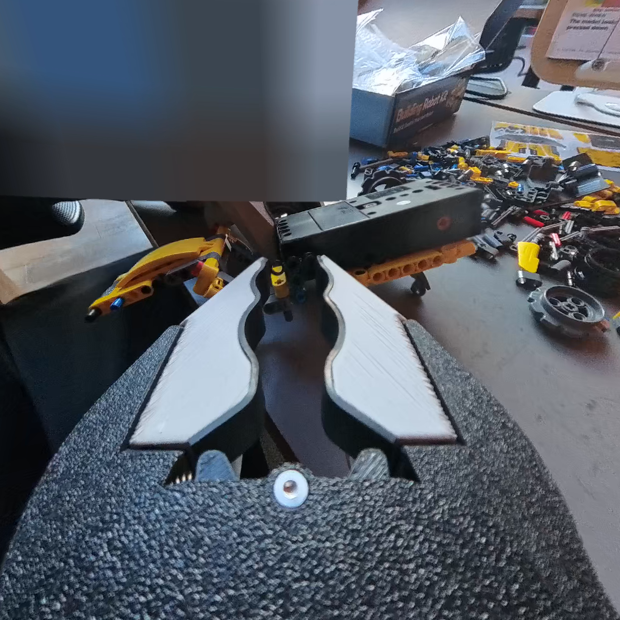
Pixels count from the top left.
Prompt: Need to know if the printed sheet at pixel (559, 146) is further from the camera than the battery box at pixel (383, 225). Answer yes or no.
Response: Yes.

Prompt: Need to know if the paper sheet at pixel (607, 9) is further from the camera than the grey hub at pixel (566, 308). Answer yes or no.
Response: Yes.

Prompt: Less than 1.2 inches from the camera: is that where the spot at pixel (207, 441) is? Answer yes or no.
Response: No.

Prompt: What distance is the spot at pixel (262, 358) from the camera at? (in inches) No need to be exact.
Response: 7 inches.

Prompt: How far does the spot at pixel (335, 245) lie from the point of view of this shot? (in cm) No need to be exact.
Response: 15 centimeters.

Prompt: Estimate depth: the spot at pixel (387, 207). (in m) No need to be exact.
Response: 0.16 meters.

